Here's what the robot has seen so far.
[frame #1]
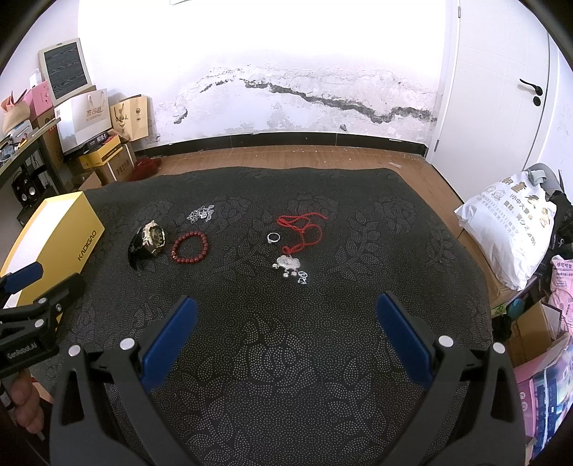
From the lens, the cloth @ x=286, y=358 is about 217mm away.
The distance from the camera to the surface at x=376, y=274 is 291mm.
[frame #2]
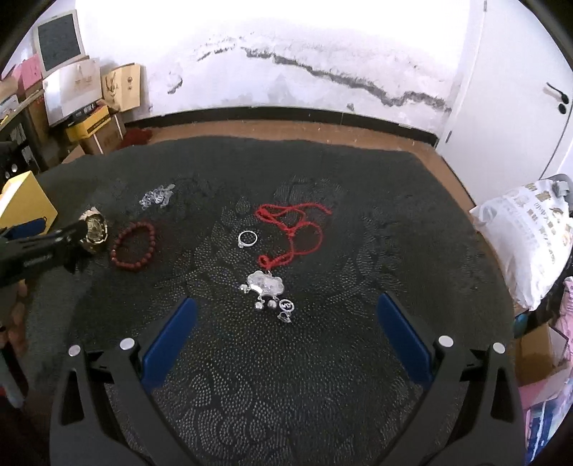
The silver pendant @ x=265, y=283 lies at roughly 184mm from the camera.
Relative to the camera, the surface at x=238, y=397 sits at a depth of 130mm.
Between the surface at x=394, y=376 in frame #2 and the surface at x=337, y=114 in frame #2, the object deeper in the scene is the surface at x=337, y=114 in frame #2.
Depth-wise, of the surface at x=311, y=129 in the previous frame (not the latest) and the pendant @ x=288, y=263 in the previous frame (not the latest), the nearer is the pendant @ x=288, y=263 in the previous frame (not the latest).
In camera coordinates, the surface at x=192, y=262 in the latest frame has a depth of 200mm.
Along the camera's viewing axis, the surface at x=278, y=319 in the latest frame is 173mm out.
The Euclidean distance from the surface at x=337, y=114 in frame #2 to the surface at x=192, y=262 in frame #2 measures 1445mm.
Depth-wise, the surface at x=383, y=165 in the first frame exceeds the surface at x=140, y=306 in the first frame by 1116mm.
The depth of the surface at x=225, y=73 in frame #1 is 1125mm.
